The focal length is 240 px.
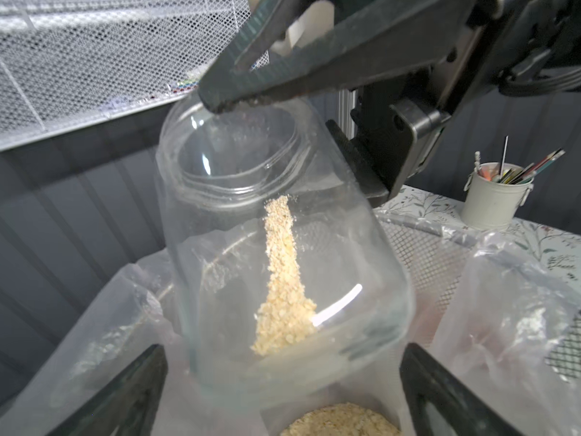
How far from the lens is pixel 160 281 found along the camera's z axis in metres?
0.155

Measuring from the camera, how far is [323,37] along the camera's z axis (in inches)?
2.56

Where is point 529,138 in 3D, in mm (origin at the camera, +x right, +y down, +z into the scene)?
(511, -159, 539)

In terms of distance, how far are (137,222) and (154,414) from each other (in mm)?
447

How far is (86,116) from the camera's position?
10.35 inches

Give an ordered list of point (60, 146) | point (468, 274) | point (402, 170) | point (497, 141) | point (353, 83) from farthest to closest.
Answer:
point (497, 141) → point (60, 146) → point (468, 274) → point (402, 170) → point (353, 83)

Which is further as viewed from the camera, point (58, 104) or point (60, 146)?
point (60, 146)

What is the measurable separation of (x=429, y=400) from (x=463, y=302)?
0.093m

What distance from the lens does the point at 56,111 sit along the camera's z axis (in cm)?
27.3

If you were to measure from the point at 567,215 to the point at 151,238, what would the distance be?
0.893 m

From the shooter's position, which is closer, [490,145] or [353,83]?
[353,83]

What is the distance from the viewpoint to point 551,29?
0.104 meters

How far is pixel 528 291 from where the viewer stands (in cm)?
13.3

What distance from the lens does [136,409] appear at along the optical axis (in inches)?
2.95

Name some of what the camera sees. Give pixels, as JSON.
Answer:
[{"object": "clear glass jar", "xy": [235, 234]}]

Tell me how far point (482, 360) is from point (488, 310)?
0.026 meters

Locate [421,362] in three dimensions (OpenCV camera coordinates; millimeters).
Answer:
(44, 45, 83)

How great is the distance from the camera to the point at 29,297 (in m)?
0.374
